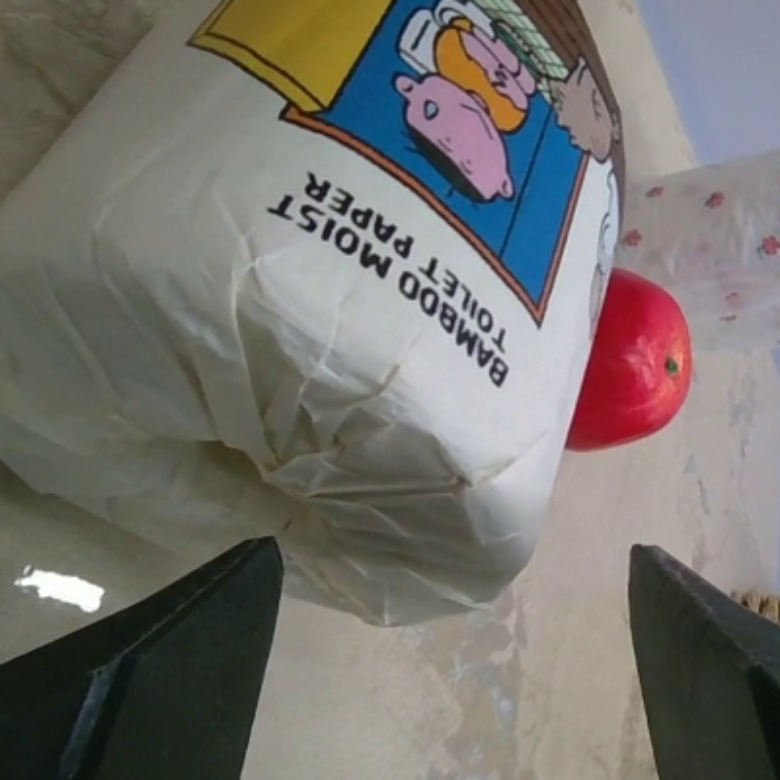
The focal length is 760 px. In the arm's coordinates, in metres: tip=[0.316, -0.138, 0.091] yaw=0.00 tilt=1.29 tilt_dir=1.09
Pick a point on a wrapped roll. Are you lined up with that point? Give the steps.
Wrapped roll: pixel (287, 301)
Going straight down, the gripper lands at: (452, 568)
Offset right in the image ~ -0.060 m
Offset up in the image ~ 0.033 m
Image right, in the arm's axes = (cos(yaw), sin(yaw)) = (cos(0.00), sin(0.00)) = (1.000, 0.000)
Image up, in the arm's axes = (-sin(yaw), cos(yaw)) = (0.000, 1.000)
Move = offset right * image right + offset up * image up = -0.060 * (1.000, 0.000) + 0.033 * (0.000, 1.000) = (-0.060, 0.033) m
Goal = tip + move = (0.316, -0.138) + (-0.060, 0.033) = (0.256, -0.105) m
Distance to move = sqrt((-0.060)**2 + 0.033**2) = 0.068 m
Lined up (within 0.02 m)? 0.068 >= 0.02, so no
